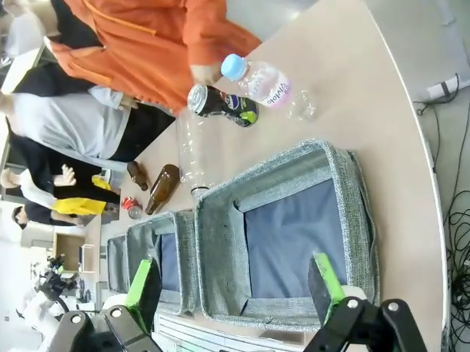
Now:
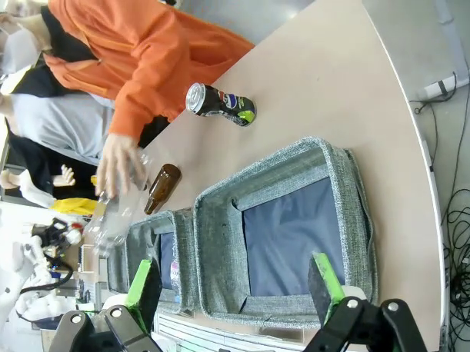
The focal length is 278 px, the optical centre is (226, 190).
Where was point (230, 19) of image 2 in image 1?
[232, 19]
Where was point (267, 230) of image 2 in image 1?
[269, 232]
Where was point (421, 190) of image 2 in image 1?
[424, 193]
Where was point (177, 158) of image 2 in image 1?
[178, 159]
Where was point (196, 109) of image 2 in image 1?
[198, 110]
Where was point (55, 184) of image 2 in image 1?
[55, 183]
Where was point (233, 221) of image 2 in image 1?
[234, 223]
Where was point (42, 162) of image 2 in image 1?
[43, 162]
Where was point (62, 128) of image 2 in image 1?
[63, 128]
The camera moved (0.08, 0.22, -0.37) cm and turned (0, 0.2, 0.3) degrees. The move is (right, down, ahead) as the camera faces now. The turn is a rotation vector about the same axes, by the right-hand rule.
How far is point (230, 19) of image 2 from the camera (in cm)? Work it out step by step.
Same point in image 1: (232, 19)
Lens distortion: too large to triangulate
Depth ≈ 210.7 cm
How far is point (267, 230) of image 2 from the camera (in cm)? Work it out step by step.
Same point in image 1: (269, 232)
Lens distortion: small
Corrected for the turn = (269, 232) rotated by (0, -0.2, -0.3) degrees = (268, 232)
Shift in y = 232 − 230 = 2 px, too small to triangulate
Depth ≈ 46.4 cm
